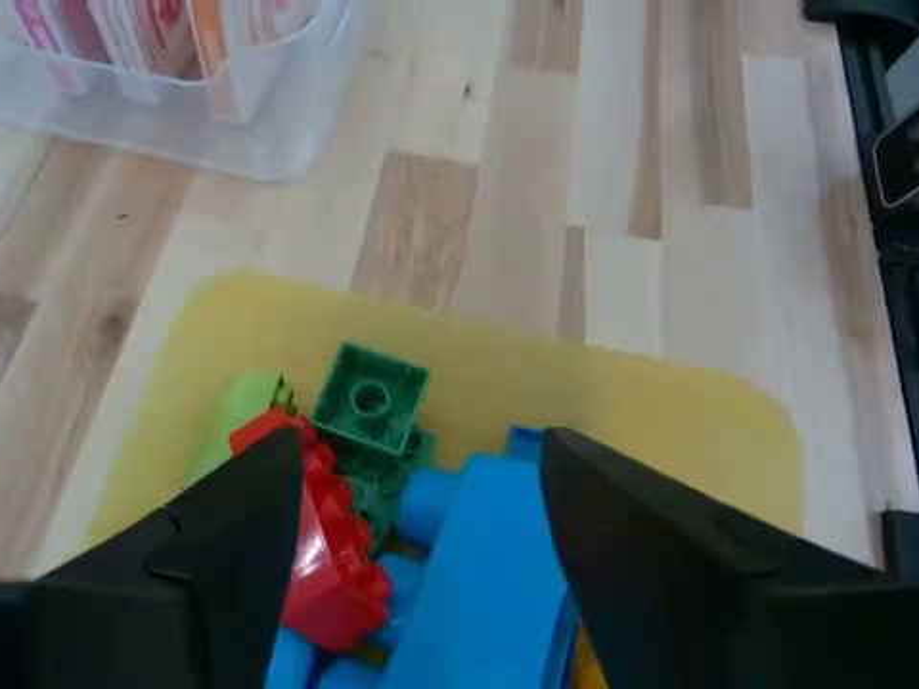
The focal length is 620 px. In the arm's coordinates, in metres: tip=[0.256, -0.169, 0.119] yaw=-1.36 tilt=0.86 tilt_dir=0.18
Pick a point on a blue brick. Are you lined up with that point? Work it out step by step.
Blue brick: pixel (493, 577)
Going straight down, the gripper lands at: (394, 559)
Error right in the picture ≈ 0.027 m
Error up in the picture ≈ -0.007 m
Picture right, in the arm's axes = (cos(yaw), sin(yaw)) = (cos(-1.36), sin(-1.36)) = (0.209, -0.978)
Picture up, in the arm's axes = (-sin(yaw), cos(yaw)) = (0.978, 0.209)
Move = error right × picture right + error up × picture up = 0.027 × (0.209, -0.978) + (-0.007) × (0.978, 0.209) = (-0.001, -0.028) m
Goal = tip + move = (0.256, -0.169) + (-0.001, -0.028) = (0.255, -0.197) m
Length of the move = √((-0.001)² + (-0.028)²) = 0.028 m
Lined up (within 0.02 m)? 0.028 ≥ 0.02, so no
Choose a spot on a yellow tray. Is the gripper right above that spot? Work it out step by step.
Yellow tray: pixel (713, 431)
Going straight down, the gripper lands at: (394, 559)
Error right in the picture ≈ 0.139 m
Error up in the picture ≈ 0.061 m
Picture right, in the arm's axes = (cos(yaw), sin(yaw)) = (cos(-1.36), sin(-1.36)) = (0.209, -0.978)
Picture up, in the arm's axes = (-sin(yaw), cos(yaw)) = (0.978, 0.209)
Move = error right × picture right + error up × picture up = 0.139 × (0.209, -0.978) + 0.061 × (0.978, 0.209) = (0.089, -0.123) m
Goal = tip + move = (0.256, -0.169) + (0.089, -0.123) = (0.345, -0.292) m
Length of the move = √(0.089² + (-0.123)²) = 0.152 m
Lined up (within 0.02 m)? 0.152 ≥ 0.02, so no
